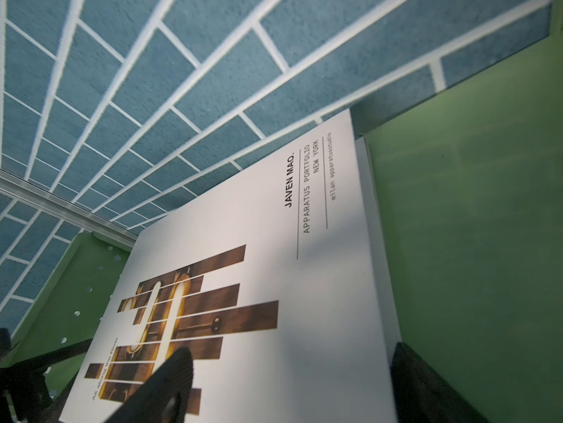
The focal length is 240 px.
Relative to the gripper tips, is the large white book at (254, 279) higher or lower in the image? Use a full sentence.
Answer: The large white book at (254, 279) is higher in the image.
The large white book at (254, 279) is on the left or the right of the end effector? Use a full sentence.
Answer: From the hand's current position, the large white book at (254, 279) is to the left.
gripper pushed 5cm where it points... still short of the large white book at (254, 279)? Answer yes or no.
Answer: Yes
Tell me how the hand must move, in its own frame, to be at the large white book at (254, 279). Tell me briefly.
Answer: Shift 2.2cm left, 2.0cm down and 6.7cm forward.
